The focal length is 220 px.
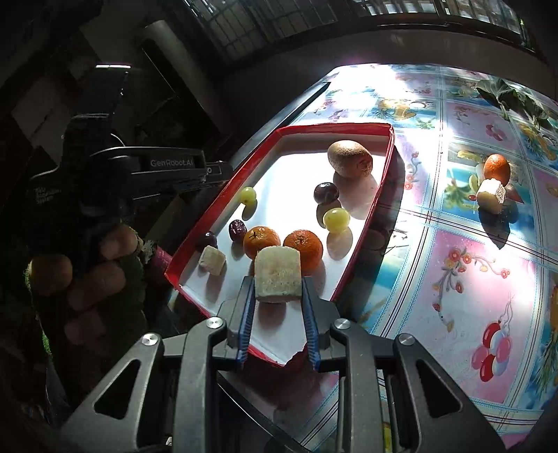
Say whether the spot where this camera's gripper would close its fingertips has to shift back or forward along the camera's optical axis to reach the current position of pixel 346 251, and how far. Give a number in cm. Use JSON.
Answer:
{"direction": "forward", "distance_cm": 5.9}

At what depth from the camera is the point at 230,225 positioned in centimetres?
25.3

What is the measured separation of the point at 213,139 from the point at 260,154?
61.45 inches

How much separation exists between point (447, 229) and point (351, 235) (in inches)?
3.81

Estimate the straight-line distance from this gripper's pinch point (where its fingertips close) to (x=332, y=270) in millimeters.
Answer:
72

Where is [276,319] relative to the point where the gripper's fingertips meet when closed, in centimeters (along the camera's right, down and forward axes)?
(-0.1, 4.2, 4.8)

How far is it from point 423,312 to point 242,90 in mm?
2018

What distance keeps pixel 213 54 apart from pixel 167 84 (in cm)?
52.3

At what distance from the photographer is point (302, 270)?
7.16 inches

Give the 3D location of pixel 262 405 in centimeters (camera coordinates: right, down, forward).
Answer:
(-1.1, 14.5, 13.3)

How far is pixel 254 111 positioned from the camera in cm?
174.1

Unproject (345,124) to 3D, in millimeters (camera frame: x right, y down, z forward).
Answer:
(98, -152, 271)

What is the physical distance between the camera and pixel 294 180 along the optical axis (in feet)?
0.939

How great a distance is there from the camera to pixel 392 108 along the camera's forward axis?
0.973ft

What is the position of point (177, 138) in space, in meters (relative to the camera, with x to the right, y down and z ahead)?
(-0.842, -0.775, 1.570)

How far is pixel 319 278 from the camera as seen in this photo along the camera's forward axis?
0.184 metres

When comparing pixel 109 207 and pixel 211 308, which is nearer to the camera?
pixel 109 207

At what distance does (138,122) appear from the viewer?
1.341m

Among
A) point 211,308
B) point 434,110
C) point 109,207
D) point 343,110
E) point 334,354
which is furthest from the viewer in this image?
point 343,110

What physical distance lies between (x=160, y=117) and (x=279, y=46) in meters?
1.093

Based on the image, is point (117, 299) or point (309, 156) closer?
point (117, 299)

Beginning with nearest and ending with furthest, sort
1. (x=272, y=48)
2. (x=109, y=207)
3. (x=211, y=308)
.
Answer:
(x=109, y=207) → (x=211, y=308) → (x=272, y=48)

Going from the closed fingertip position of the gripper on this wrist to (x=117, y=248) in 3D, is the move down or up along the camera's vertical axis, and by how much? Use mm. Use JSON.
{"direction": "up", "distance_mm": 25}

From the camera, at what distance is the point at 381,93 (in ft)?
1.138

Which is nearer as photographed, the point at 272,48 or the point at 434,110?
the point at 434,110

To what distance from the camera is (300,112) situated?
0.440 meters

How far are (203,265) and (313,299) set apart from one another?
157 millimetres
